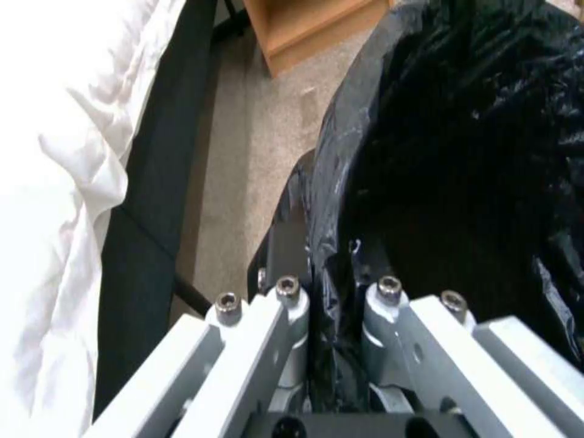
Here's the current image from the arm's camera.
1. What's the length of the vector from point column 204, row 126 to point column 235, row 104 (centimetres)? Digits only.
11.9
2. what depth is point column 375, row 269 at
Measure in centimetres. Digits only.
10.1
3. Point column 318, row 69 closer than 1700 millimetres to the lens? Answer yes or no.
yes
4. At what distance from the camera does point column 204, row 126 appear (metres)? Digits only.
0.989
